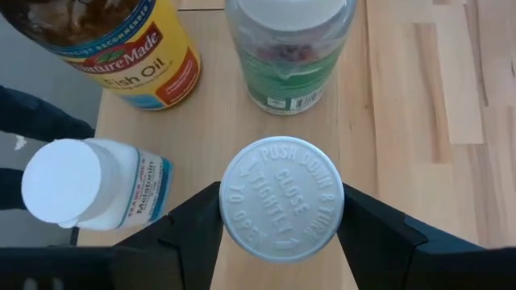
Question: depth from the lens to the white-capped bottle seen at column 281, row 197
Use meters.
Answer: 0.085

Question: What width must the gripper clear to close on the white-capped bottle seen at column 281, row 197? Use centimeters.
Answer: 4.1

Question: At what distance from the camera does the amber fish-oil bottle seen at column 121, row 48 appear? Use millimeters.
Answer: 129

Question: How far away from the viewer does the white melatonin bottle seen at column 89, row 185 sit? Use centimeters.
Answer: 11.8

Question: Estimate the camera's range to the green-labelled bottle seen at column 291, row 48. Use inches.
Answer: 4.5

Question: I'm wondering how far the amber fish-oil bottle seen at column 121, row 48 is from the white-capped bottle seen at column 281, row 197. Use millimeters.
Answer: 110

